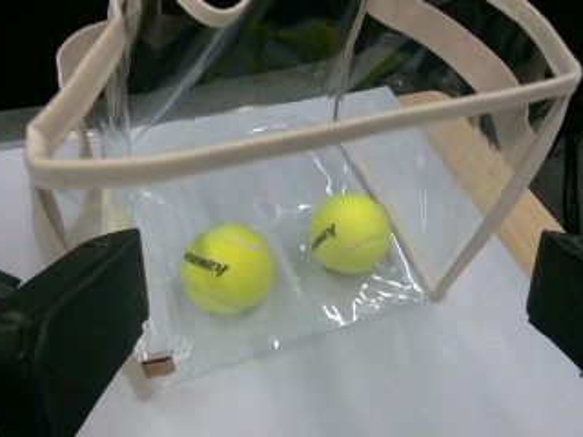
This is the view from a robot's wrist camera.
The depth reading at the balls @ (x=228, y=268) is 10.6 inches.
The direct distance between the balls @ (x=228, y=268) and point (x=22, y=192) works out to 8.9 inches.
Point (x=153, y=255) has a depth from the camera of 13.4 inches.
